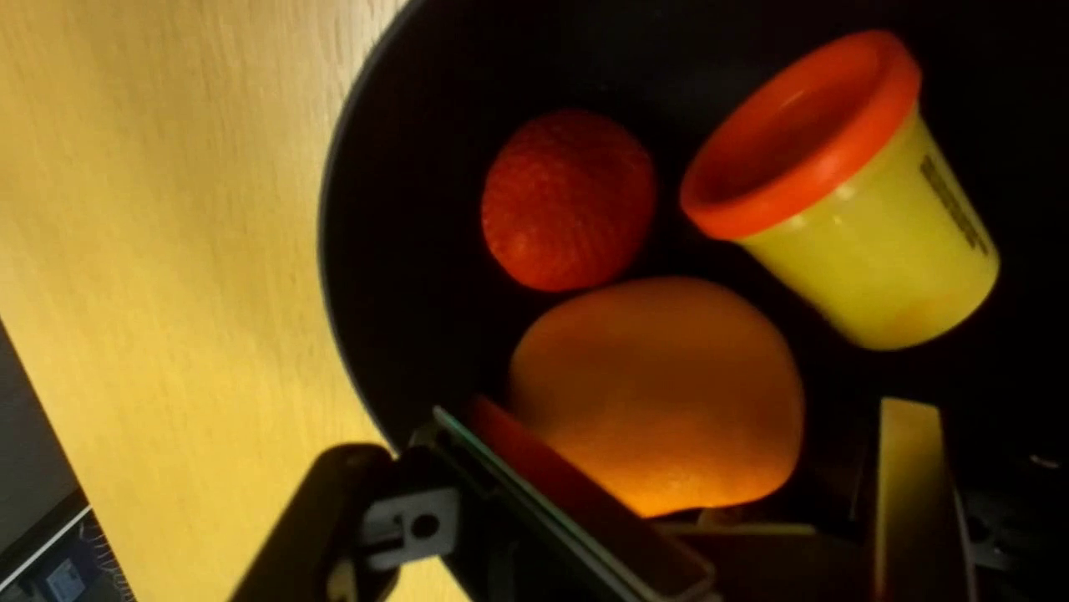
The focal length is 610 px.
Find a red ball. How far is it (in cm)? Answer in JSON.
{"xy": [569, 200], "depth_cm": 14.4}
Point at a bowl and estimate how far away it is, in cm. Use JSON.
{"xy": [392, 250], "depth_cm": 14.7}
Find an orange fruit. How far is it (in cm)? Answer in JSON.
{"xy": [659, 376], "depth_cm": 13.4}
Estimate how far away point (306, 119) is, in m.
0.191
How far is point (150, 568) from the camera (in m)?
0.401
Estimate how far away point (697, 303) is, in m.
0.144
